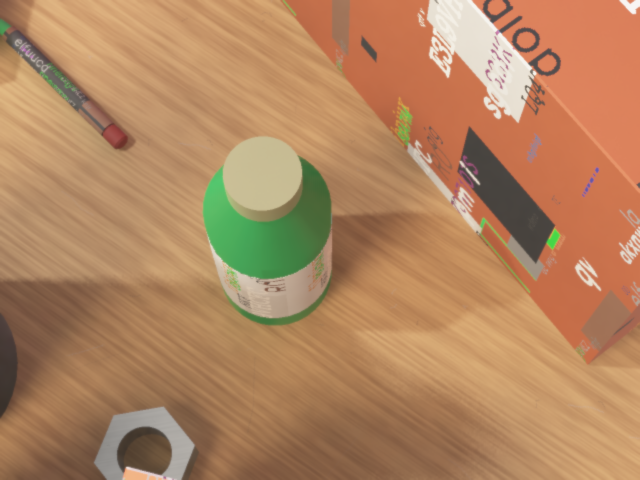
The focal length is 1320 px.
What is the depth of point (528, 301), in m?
0.618
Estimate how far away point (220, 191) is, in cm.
52.2
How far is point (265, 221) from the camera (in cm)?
50.7
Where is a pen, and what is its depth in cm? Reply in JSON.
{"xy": [63, 86], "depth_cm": 64.5}
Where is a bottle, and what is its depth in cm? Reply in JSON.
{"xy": [270, 231], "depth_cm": 51.4}
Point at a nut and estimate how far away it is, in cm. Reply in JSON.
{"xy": [137, 428], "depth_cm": 58.2}
